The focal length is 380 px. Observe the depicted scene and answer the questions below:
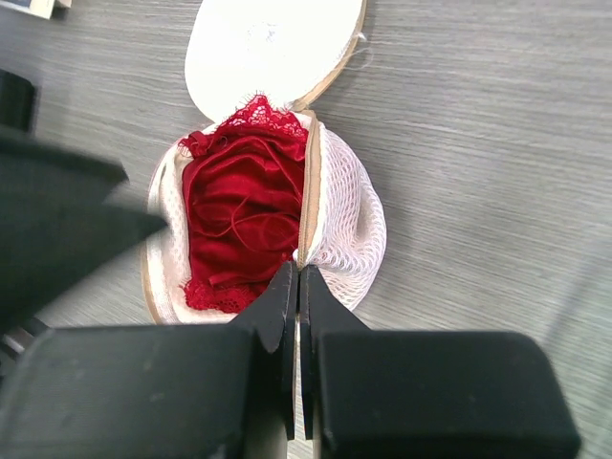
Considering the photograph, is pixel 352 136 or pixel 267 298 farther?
pixel 352 136

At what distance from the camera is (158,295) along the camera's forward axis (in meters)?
0.216

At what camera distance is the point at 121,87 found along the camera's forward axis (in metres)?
0.364

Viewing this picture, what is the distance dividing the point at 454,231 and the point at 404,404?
0.218 metres

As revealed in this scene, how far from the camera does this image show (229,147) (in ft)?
0.723

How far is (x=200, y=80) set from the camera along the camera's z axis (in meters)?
0.310

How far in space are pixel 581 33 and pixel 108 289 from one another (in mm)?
413

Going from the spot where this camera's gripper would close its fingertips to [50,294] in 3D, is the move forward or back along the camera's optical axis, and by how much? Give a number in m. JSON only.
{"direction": "back", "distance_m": 0.033}

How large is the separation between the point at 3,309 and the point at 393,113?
228 mm

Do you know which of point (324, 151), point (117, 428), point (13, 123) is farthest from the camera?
point (13, 123)

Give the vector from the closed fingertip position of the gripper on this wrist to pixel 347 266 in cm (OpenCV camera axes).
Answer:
(2.2, -0.1, 2.6)

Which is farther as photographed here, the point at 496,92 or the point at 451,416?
the point at 496,92

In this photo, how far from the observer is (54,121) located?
40.7cm

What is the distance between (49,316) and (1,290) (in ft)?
1.160

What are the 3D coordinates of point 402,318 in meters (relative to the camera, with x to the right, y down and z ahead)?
(0.061, 0.058, 0.243)

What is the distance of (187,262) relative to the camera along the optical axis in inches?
9.05

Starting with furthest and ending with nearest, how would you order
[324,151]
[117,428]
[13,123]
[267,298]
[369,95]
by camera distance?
[13,123] → [369,95] → [324,151] → [267,298] → [117,428]

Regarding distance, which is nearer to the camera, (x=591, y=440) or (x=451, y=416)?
(x=451, y=416)

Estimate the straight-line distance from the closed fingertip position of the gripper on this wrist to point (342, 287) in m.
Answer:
0.040

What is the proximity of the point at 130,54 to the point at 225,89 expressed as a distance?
0.134 m

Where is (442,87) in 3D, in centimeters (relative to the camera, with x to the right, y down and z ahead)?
(8.6, -9.1, 23.8)

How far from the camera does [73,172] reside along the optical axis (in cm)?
17.9

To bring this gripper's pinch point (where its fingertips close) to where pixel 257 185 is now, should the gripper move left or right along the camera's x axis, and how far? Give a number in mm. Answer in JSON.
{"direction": "left", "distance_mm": 27}

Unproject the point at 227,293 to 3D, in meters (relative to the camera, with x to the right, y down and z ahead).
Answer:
(-0.047, 0.037, 0.217)

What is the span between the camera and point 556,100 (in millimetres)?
212

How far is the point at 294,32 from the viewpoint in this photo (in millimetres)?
279

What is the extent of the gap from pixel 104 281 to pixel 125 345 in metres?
0.378
